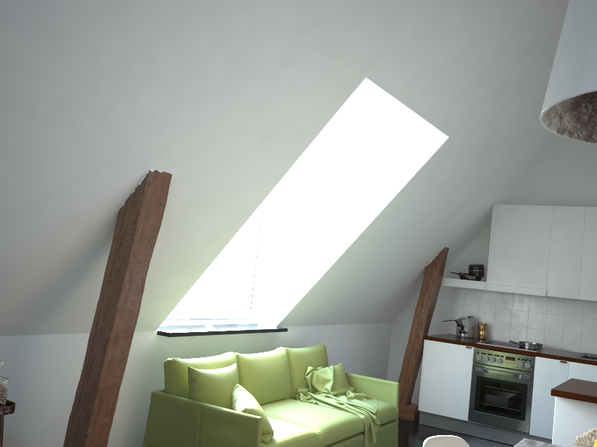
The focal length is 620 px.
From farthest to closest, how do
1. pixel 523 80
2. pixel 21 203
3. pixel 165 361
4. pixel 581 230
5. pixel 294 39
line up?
pixel 581 230 > pixel 523 80 > pixel 165 361 > pixel 294 39 > pixel 21 203

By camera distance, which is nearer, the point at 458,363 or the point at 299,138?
the point at 299,138

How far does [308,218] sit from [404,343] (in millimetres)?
2740

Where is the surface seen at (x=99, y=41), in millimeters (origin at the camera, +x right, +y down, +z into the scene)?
(-750, -688, 2375)

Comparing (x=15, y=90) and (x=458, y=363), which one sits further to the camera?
(x=458, y=363)

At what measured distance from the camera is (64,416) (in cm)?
361

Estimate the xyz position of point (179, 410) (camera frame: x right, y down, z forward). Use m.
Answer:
(-0.72, 1.14, 3.77)

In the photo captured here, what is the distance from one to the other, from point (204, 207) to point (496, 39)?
2241 millimetres

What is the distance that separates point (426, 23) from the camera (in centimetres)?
353

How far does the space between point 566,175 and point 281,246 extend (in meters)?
3.29

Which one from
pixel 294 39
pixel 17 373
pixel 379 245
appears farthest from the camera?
pixel 379 245

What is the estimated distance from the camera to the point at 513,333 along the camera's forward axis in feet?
21.9

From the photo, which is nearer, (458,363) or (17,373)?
(17,373)

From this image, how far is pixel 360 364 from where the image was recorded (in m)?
6.80

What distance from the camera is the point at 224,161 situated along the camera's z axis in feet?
10.9

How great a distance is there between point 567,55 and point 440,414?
524 centimetres

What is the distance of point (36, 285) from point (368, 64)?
83.4 inches

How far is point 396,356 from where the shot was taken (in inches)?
290

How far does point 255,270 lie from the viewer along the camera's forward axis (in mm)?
5452

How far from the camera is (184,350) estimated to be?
14.6ft

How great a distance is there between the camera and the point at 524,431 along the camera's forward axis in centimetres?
581

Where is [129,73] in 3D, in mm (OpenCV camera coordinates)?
(-690, -614, 2560)

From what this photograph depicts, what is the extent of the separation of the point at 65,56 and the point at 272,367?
2.98 m
